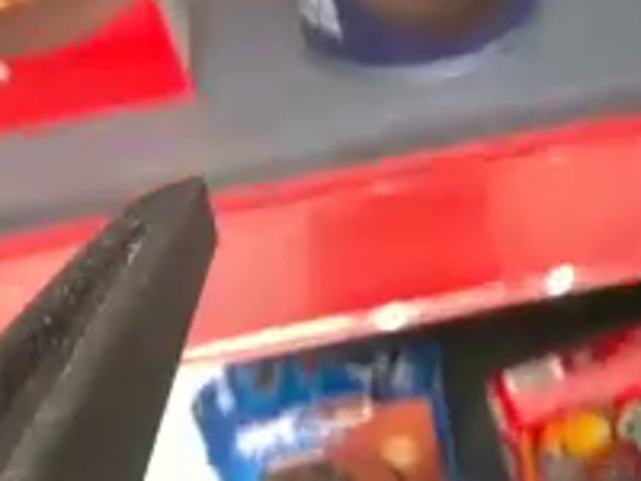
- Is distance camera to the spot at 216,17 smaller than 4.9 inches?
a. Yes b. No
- b
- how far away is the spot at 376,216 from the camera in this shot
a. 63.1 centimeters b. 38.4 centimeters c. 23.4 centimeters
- c
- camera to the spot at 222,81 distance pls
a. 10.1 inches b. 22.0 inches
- a
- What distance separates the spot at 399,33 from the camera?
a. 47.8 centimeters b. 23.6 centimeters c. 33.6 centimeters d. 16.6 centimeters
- b
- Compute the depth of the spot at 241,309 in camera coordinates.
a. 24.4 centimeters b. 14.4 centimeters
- a
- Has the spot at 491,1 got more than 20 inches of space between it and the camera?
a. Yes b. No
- b
